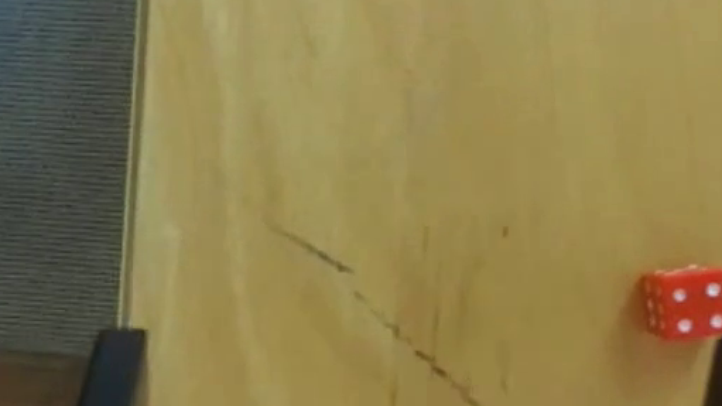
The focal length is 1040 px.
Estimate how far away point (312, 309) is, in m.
0.26
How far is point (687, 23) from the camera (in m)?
0.24
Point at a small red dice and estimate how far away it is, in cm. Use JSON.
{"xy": [691, 300], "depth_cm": 23.5}
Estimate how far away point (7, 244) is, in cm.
107.4
